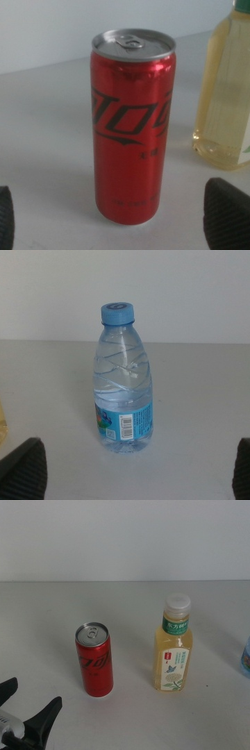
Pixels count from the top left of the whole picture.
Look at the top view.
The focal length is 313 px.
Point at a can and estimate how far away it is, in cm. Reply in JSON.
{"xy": [132, 125], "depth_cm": 20.2}
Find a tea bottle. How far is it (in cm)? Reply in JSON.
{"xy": [242, 83], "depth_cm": 27.5}
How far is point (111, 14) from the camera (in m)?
0.57
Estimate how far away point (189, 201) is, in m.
0.29
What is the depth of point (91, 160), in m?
0.34
